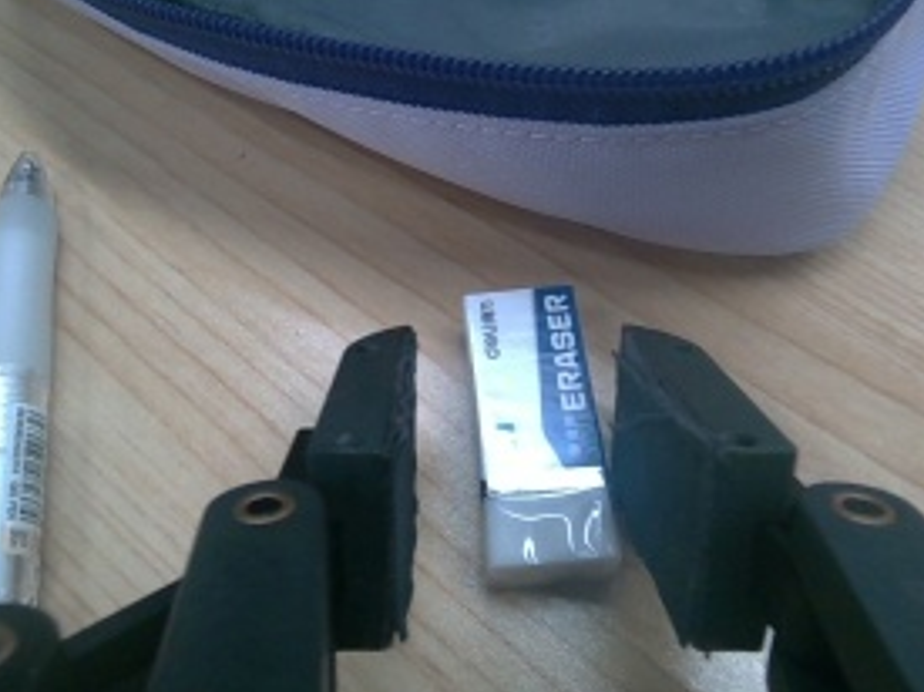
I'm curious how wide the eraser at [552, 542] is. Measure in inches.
0.6in
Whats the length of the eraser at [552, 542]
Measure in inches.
1.7in
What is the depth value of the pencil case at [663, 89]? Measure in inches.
3.5in
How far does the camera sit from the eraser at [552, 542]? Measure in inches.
3.7in
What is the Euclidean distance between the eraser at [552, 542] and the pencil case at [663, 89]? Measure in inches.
2.3in
